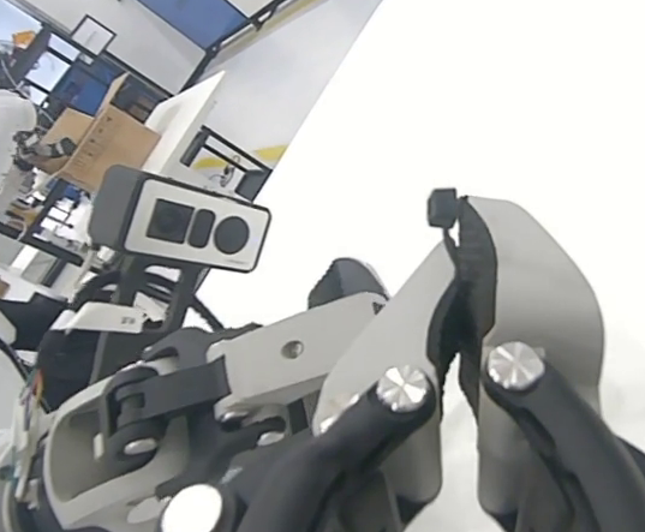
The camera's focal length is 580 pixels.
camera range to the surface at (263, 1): 4.41m
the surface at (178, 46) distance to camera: 5.00m
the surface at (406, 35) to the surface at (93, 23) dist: 4.70m
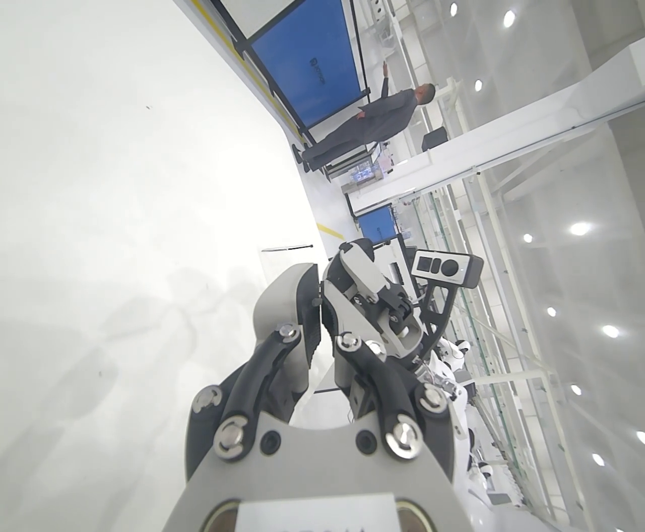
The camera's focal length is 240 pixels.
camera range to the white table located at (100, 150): 0.16m
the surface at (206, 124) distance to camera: 0.30m
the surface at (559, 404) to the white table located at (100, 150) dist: 5.13m
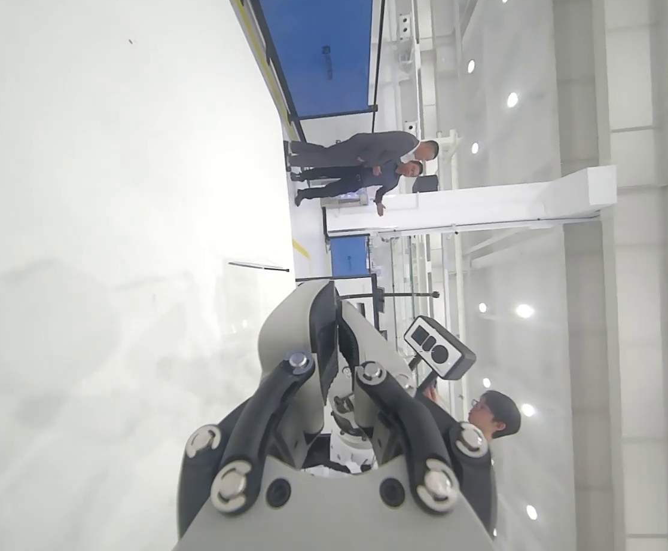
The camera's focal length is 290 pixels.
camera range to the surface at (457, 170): 4.02m
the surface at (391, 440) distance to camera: 0.08m
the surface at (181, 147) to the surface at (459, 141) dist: 4.48m
